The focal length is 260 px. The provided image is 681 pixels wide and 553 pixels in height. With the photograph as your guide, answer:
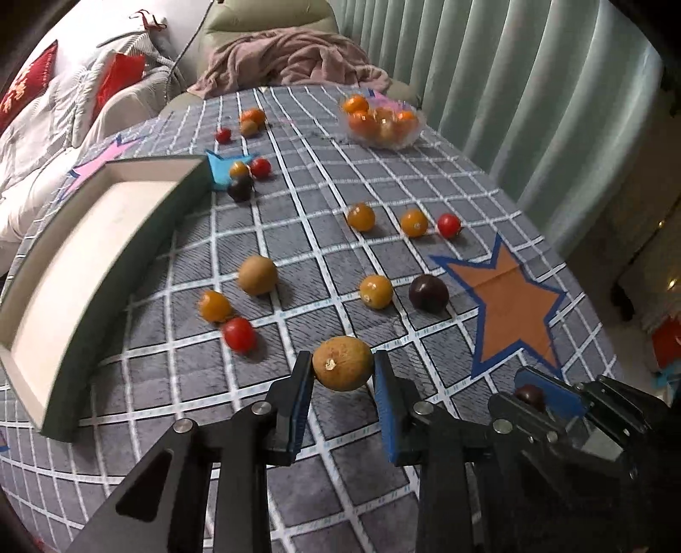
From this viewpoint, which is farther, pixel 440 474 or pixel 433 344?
pixel 433 344

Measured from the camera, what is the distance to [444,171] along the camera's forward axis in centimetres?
30.2

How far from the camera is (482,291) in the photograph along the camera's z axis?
19.6 centimetres

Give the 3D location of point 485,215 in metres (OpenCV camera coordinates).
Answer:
(0.161, -0.085, 0.258)

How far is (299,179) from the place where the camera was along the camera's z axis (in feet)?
0.830

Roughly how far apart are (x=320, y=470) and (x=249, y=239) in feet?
0.570

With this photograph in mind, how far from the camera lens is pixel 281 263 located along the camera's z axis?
191 mm

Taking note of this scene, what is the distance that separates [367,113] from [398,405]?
34.2cm

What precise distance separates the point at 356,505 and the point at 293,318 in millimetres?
121

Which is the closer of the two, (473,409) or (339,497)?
(339,497)

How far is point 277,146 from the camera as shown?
29.4 centimetres

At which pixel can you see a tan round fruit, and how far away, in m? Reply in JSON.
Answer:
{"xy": [343, 363], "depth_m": 0.106}

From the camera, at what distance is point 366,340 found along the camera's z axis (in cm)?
16.3

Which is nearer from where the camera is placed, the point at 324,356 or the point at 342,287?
the point at 324,356

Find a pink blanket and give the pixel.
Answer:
(294, 60)

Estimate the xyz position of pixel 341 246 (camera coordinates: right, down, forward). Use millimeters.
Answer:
(-2, -35, 203)

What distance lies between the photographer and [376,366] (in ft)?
0.358

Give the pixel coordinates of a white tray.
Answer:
(81, 255)

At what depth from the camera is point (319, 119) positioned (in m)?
0.362

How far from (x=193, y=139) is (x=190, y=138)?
0.047ft
